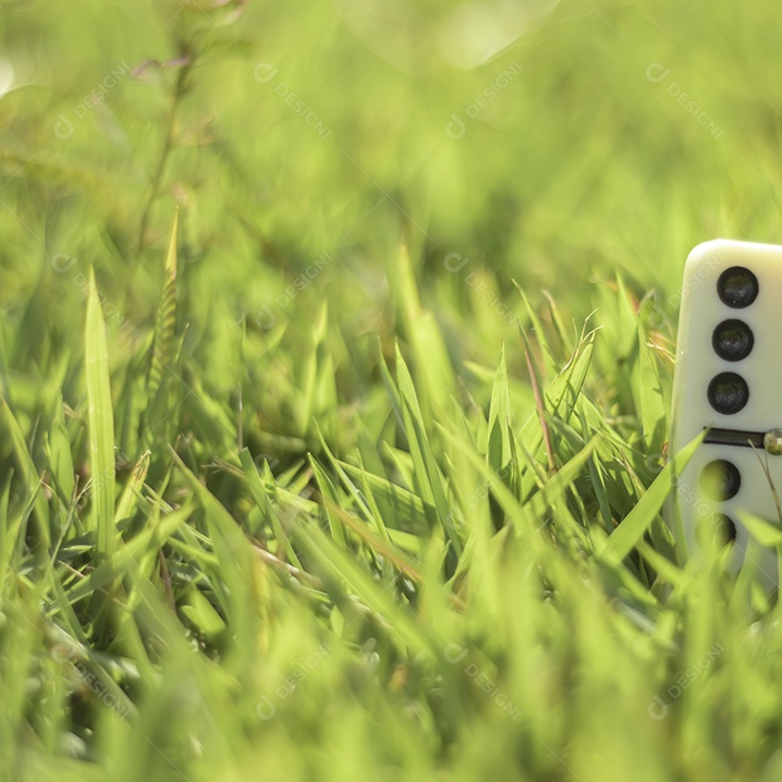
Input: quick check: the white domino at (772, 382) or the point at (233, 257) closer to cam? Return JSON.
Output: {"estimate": "white domino at (772, 382)"}
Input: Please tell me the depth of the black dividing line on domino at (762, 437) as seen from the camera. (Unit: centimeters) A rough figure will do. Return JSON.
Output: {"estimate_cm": 22}
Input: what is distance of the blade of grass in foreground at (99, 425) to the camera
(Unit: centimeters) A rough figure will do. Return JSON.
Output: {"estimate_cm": 22}
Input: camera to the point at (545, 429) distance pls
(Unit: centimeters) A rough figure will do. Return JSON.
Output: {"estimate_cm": 22}
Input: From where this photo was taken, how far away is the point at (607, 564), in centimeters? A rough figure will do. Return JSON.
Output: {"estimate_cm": 20}
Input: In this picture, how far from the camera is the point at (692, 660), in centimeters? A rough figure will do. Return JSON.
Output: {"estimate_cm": 19}
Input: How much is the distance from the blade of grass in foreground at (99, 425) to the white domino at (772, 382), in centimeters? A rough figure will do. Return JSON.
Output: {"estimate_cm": 9}
